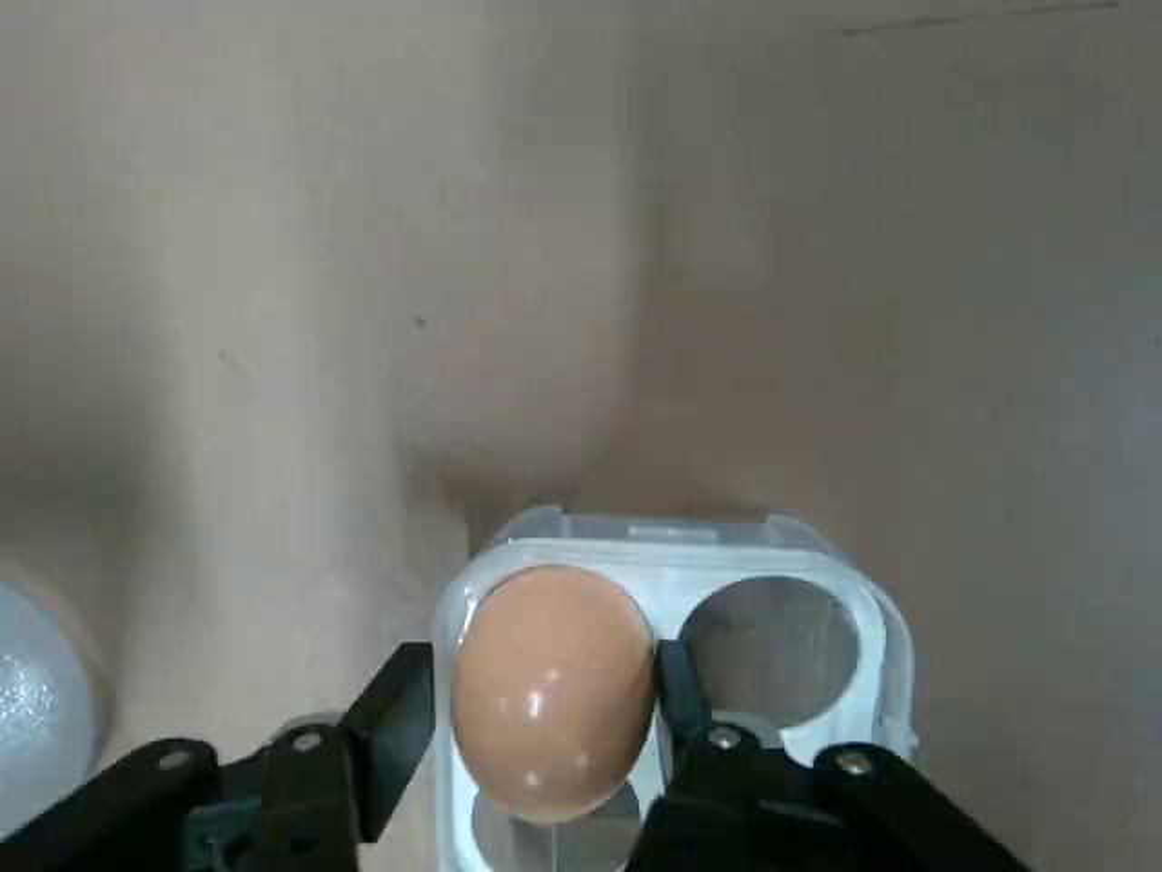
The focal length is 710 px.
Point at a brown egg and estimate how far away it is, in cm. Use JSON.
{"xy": [554, 663], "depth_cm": 12.6}
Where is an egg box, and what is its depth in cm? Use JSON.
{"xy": [765, 594], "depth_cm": 17.0}
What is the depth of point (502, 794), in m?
0.127
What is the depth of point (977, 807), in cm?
19.5
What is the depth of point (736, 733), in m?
0.106
